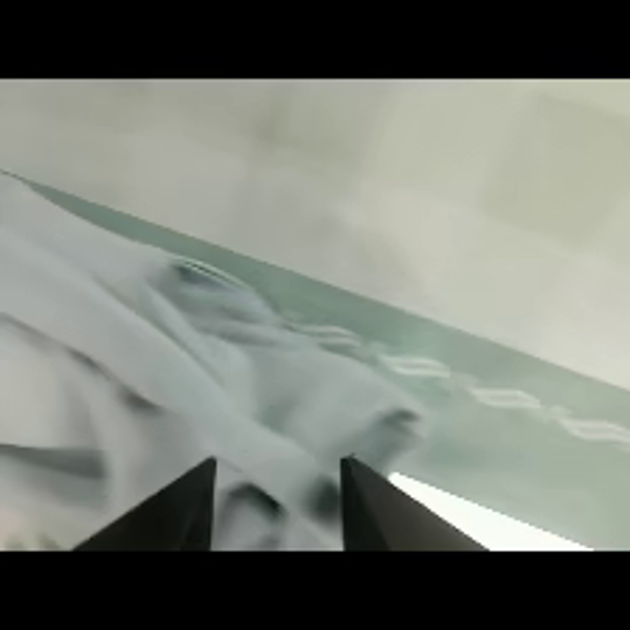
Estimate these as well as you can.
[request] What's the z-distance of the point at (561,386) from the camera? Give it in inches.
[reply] 9.8 in
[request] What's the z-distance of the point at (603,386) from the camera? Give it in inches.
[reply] 9.6 in
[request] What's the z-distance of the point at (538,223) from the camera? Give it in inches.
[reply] 8.7 in
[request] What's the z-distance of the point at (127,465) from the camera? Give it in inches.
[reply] 12.3 in
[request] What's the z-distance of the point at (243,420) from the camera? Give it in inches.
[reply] 11.3 in
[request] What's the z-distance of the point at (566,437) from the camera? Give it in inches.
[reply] 10.2 in
